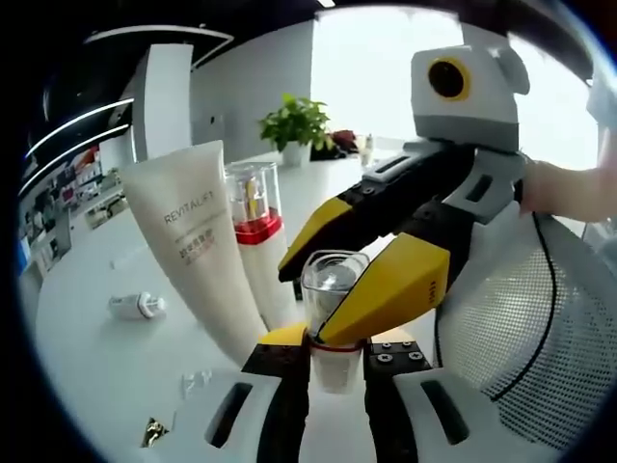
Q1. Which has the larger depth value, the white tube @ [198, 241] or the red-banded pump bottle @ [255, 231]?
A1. red-banded pump bottle

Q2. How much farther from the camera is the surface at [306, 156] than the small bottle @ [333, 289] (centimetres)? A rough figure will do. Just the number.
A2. 85

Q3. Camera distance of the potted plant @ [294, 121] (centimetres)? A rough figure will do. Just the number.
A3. 81

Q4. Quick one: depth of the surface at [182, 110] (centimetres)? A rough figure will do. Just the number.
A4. 170

